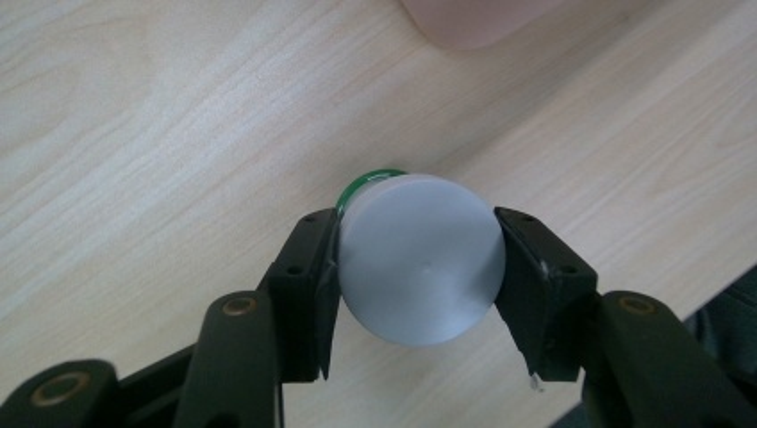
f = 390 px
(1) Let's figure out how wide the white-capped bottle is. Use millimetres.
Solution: 37
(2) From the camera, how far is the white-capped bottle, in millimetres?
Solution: 80
